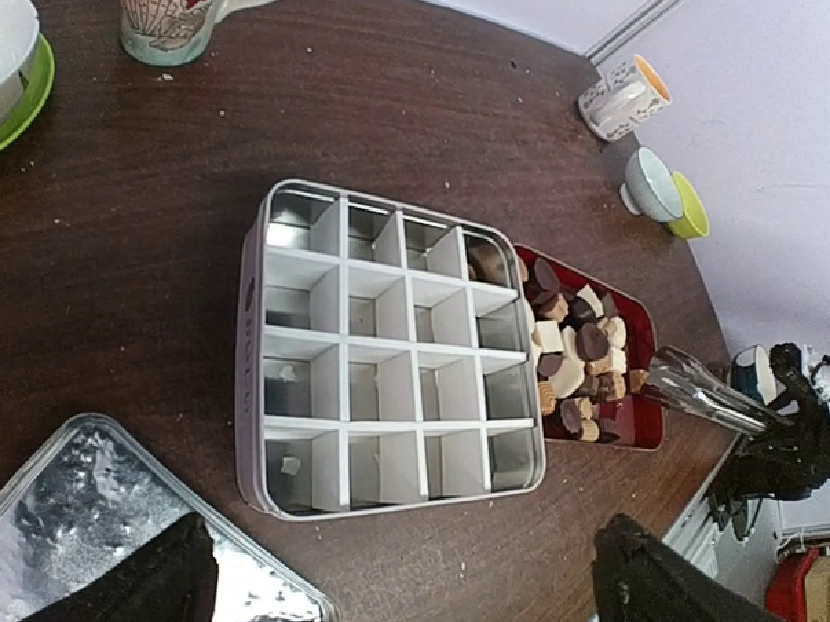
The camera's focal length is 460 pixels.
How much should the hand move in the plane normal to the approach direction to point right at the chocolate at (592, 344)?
16.3 cm to the right, 10.1 cm down.

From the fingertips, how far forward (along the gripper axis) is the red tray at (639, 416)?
About 29.4 cm.

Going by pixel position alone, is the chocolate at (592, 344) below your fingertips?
No.

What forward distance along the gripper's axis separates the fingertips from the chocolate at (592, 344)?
About 27.3 cm.

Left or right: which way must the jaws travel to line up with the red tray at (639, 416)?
Right.

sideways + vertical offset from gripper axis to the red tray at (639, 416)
25.0 cm to the right, 20.2 cm down.

